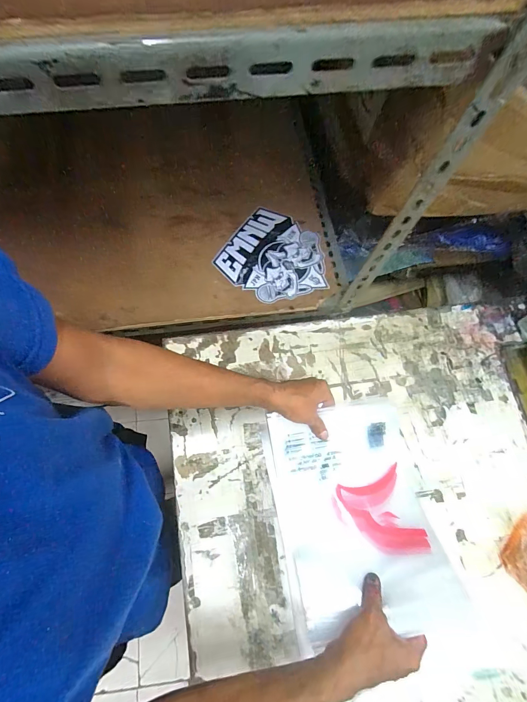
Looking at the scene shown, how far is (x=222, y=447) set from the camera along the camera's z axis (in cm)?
55.4

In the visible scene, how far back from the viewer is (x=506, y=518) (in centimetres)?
55.4

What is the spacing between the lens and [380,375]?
25.15 inches

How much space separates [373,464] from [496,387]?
0.995ft

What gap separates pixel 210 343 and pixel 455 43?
18.64 inches

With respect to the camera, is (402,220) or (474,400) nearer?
(402,220)

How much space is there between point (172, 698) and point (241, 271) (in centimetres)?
61.7

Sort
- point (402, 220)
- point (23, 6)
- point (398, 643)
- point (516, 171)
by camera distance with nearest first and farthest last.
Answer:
point (23, 6)
point (398, 643)
point (402, 220)
point (516, 171)

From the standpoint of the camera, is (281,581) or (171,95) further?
(281,581)

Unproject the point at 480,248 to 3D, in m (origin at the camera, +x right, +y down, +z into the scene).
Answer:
(0.543, -0.253, 0.921)

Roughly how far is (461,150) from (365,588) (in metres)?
0.53

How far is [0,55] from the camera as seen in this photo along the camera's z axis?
230 millimetres

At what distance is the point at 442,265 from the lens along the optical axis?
0.98m

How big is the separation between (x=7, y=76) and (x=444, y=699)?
2.771 ft

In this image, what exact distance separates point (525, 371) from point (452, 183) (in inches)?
17.10

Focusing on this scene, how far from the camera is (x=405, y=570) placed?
432 mm

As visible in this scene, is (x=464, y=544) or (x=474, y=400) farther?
(x=474, y=400)

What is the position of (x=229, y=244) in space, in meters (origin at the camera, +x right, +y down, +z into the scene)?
(-0.073, -0.204, 0.663)

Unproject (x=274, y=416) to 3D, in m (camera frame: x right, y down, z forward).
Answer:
(0.013, 0.112, 0.535)

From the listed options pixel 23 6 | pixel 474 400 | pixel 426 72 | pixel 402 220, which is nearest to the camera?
pixel 23 6

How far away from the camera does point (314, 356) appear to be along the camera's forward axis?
641 millimetres

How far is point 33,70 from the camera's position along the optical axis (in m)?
0.24

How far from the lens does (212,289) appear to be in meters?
0.63
